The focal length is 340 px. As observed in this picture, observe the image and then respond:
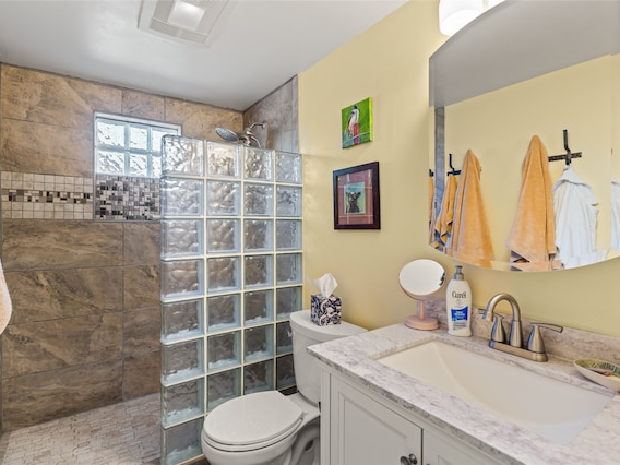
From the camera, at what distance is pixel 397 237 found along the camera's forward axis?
1533 millimetres

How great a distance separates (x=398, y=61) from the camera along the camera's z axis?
151 cm

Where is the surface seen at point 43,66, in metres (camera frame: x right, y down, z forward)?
(-1.63, -1.02, 2.06)

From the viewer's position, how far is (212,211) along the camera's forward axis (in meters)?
1.76

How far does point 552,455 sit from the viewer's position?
58 centimetres

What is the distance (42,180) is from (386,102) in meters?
2.13

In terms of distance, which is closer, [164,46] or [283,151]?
[164,46]

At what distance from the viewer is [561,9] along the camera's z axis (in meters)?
1.01

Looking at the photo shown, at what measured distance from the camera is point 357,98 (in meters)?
1.73

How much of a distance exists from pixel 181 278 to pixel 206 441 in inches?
28.8

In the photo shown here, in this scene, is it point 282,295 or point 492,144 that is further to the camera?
point 282,295

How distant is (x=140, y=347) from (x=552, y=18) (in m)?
2.84

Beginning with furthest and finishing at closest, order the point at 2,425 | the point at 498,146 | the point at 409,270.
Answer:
the point at 2,425 → the point at 409,270 → the point at 498,146

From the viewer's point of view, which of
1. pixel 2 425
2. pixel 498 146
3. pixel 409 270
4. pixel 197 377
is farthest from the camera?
pixel 2 425

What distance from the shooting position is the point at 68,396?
2210 mm

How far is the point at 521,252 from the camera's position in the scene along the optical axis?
1.10 meters

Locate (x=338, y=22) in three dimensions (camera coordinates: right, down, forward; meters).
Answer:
(0.14, -1.01, 1.62)

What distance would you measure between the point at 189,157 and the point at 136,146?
3.42 feet

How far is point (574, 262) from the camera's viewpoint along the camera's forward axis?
99 cm

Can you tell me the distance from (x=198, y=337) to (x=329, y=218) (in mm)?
941

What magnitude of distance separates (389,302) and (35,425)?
2333 mm

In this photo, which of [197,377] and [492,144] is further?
[197,377]

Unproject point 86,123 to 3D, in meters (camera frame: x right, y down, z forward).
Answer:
(-1.49, -0.72, 2.25)
